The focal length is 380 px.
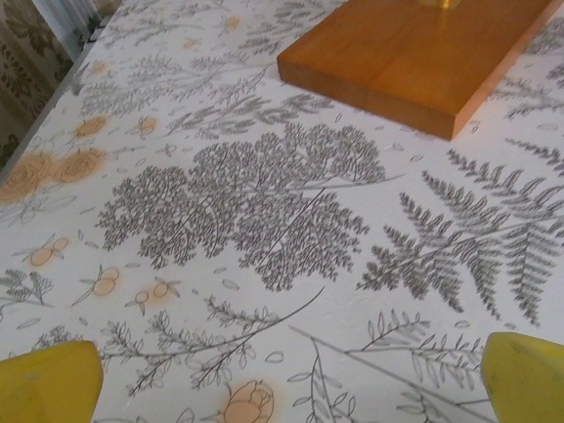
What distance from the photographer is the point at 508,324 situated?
5.47 inches

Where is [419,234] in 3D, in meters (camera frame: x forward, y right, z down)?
(0.168, 0.061, 0.010)

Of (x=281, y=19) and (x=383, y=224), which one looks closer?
(x=383, y=224)

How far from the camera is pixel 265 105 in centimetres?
24.7

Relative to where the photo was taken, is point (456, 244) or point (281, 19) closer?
point (456, 244)

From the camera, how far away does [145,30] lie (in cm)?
35.0

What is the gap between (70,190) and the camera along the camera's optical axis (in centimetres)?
23.0

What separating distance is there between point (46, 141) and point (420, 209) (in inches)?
9.98

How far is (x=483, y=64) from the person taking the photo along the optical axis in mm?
205

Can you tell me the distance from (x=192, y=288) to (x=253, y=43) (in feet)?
0.687

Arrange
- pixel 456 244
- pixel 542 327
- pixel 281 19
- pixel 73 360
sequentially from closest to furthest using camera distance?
1. pixel 73 360
2. pixel 542 327
3. pixel 456 244
4. pixel 281 19

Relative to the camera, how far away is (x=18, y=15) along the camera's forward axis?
1.212 ft

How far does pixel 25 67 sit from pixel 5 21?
0.135 ft

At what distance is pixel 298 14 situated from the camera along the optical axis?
315 millimetres

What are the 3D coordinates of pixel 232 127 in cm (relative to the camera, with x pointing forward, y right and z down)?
(23.8, -3.1, -5.2)

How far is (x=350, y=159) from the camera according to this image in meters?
0.203

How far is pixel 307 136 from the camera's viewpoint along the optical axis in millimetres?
221

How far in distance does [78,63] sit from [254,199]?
0.847 feet

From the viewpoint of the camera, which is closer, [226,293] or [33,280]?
[226,293]

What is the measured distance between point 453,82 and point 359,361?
0.151 metres

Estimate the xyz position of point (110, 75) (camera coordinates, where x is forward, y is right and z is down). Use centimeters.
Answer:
(30.9, -13.9, -11.0)

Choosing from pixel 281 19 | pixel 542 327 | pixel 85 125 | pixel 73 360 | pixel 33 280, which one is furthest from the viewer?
pixel 281 19

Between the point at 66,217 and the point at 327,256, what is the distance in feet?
0.499
